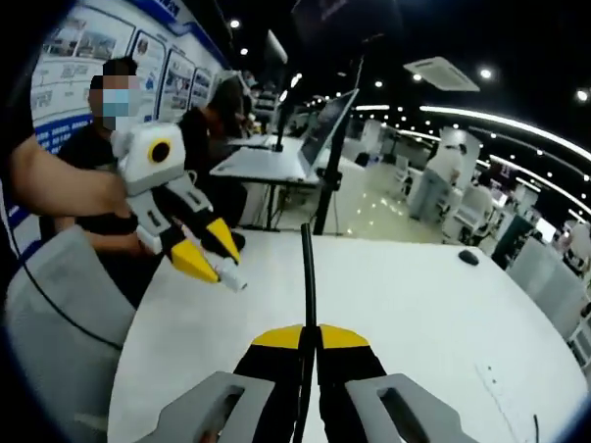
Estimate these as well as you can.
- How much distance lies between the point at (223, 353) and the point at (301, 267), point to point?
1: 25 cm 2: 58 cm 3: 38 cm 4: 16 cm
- 1: 25 cm
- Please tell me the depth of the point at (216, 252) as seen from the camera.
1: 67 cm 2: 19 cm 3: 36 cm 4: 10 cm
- 2: 19 cm
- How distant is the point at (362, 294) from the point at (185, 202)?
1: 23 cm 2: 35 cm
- 2: 35 cm
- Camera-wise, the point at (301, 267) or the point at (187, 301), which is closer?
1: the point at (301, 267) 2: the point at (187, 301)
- 2: the point at (187, 301)
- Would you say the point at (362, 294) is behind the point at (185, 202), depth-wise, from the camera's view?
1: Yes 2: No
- 1: Yes
